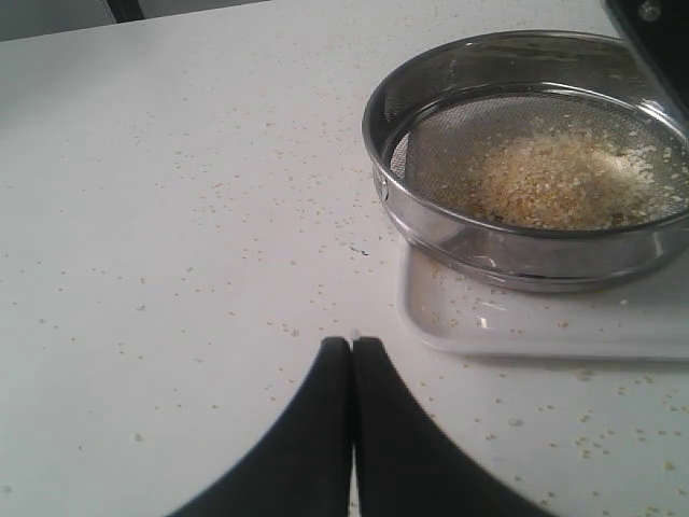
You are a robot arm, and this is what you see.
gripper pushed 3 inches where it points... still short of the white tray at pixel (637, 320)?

yep

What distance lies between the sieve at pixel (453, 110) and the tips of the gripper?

approximately 12.0 inches

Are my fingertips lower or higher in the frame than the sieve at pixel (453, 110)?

lower

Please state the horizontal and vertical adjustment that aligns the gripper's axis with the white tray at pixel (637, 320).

right 5.6 inches / down 2.4 inches

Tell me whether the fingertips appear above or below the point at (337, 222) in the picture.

below

